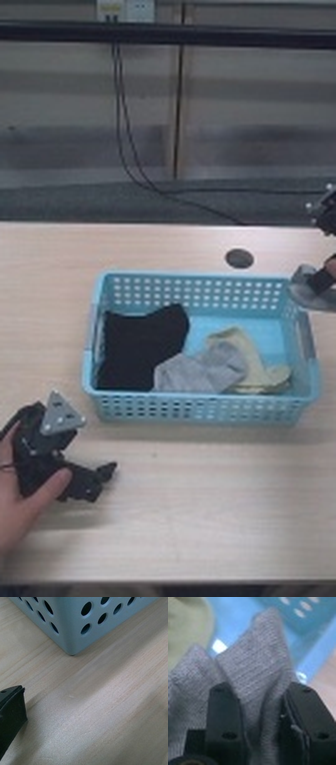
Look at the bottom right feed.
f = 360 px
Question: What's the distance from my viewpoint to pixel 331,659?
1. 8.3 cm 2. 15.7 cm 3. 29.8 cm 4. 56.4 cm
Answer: 3.

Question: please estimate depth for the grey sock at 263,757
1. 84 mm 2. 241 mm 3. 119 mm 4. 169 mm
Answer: 3.

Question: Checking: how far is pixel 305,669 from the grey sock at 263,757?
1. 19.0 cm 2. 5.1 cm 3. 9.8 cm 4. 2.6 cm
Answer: 3.

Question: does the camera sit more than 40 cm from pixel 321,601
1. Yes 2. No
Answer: 2.

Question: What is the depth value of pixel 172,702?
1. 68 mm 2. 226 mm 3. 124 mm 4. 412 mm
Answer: 3.

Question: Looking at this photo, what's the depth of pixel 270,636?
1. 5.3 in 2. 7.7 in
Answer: 1.

